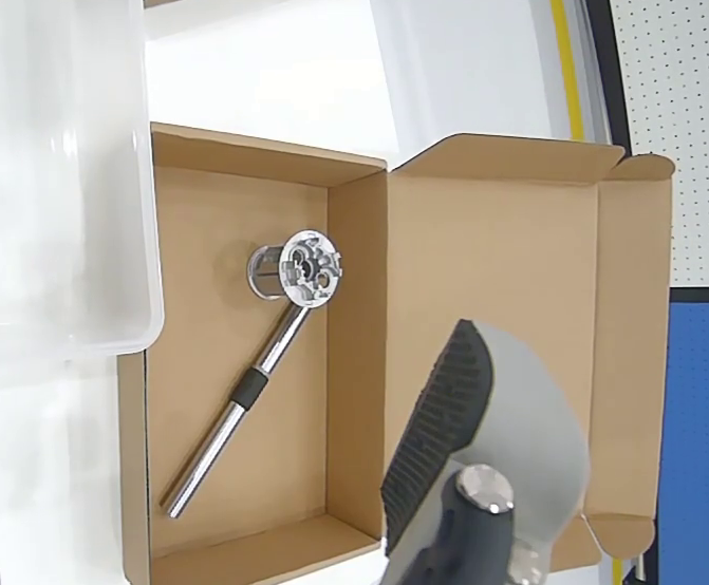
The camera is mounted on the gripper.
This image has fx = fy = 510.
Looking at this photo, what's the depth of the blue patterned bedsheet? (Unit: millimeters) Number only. No blue patterned bedsheet in this image
